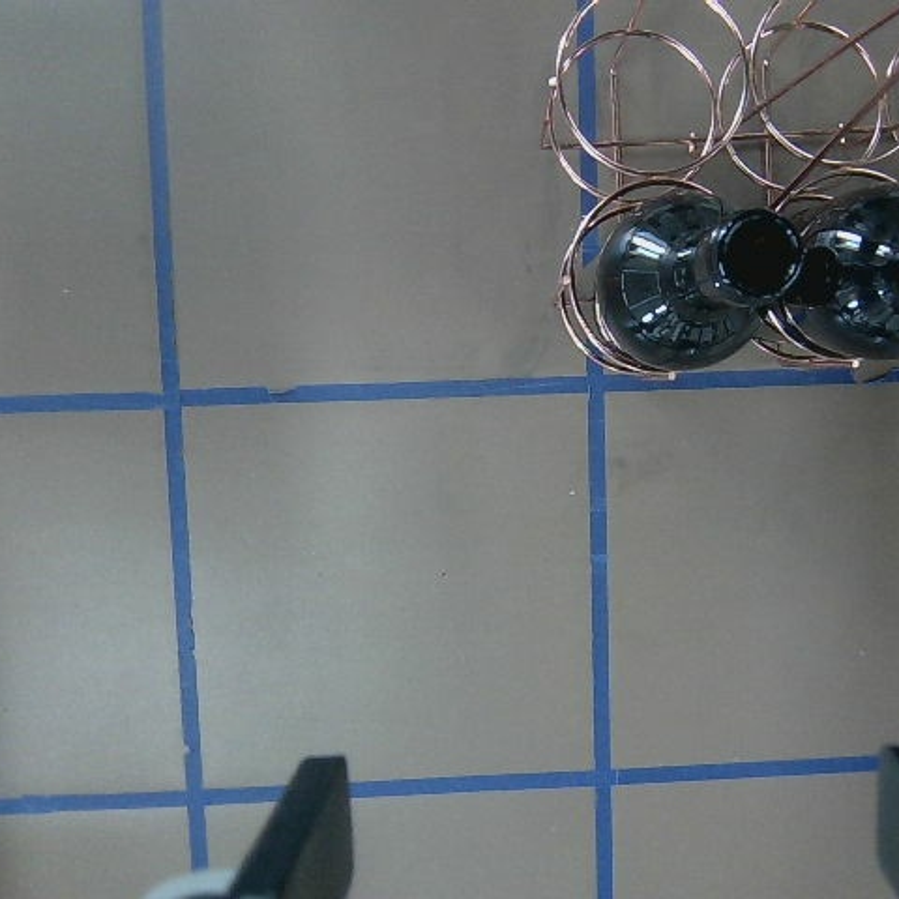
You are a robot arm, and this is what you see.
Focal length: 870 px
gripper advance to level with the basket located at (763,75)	35.9 cm
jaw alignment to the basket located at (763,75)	Right 11.3 cm, then up 24.1 cm
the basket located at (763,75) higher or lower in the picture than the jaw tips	Higher
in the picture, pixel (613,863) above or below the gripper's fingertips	Below
